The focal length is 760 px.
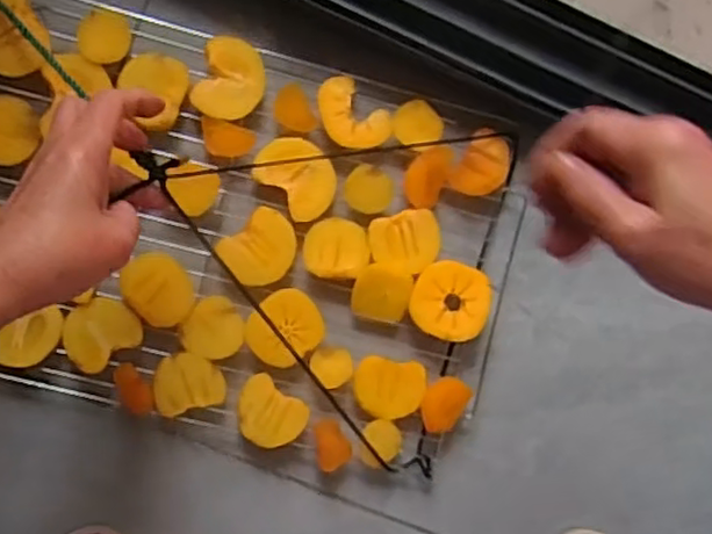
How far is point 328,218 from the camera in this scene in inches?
22.43

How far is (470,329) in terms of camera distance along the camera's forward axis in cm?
58.4

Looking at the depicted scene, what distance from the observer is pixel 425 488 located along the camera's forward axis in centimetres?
61.4

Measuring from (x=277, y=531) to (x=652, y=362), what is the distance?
1.104 feet

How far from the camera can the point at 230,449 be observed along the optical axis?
582 mm

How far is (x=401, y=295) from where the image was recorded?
1.896 feet

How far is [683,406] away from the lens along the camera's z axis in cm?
64.7

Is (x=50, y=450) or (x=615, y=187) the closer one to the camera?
(x=615, y=187)

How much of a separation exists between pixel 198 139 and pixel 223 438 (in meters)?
0.229

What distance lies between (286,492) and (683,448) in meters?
0.335

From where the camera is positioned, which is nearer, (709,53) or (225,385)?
(225,385)

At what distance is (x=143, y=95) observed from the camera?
16.46 inches

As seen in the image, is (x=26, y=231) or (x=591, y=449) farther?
(x=591, y=449)

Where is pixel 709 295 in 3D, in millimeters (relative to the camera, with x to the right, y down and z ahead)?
(151, 12, 333)

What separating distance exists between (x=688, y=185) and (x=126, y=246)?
264 mm

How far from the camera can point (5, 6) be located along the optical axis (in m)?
0.513

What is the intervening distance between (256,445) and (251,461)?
2.2cm

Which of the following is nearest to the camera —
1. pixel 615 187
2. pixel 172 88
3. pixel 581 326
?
pixel 615 187

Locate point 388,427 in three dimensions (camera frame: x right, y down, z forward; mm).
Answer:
(25, 123, 582)

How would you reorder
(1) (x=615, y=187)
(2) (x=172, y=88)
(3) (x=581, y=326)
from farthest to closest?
(3) (x=581, y=326) > (2) (x=172, y=88) > (1) (x=615, y=187)

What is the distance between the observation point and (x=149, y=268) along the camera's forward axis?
1.812ft

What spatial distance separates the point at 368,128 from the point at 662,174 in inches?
10.79

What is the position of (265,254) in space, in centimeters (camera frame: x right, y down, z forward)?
(-6.8, -0.9, 56.4)
